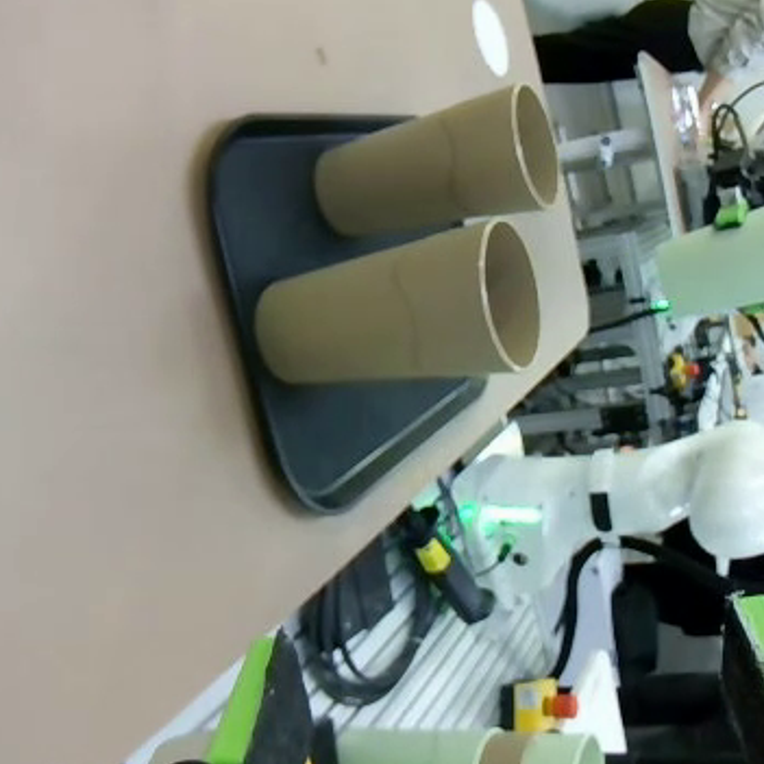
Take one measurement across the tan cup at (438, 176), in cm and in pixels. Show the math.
Real size ~ 16.9 cm
Edges: (324, 214), (554, 138)
Size in the image = sqrt((554 - 324)**2 + (214 - 138)**2) = 242 px
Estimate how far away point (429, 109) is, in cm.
74.6
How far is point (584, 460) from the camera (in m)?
1.011
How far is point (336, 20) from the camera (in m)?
0.606
